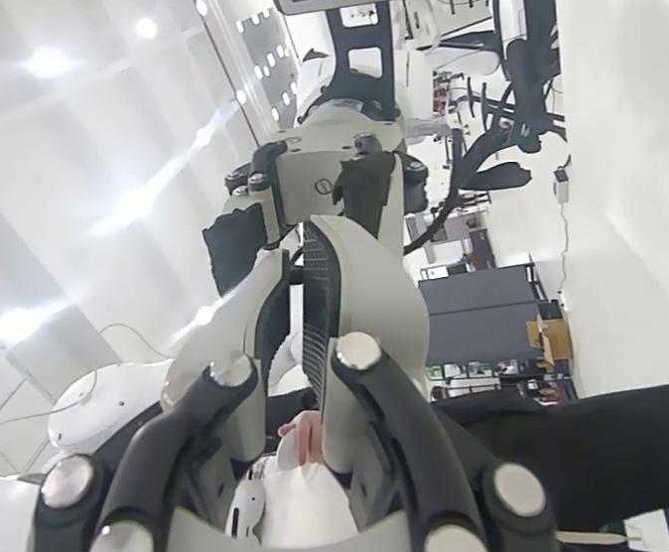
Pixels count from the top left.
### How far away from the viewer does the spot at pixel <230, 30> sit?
The camera is 641.3 cm from the spot at pixel <230, 30>.

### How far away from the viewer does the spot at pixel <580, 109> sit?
The camera is 38.1 cm from the spot at pixel <580, 109>.

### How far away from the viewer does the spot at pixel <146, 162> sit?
The camera is 525.3 cm from the spot at pixel <146, 162>.

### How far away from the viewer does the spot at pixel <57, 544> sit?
The camera is 6.2 cm from the spot at pixel <57, 544>.

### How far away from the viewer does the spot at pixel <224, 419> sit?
The camera is 8.2 cm from the spot at pixel <224, 419>.

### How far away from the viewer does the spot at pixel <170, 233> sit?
The camera is 551.8 cm from the spot at pixel <170, 233>.

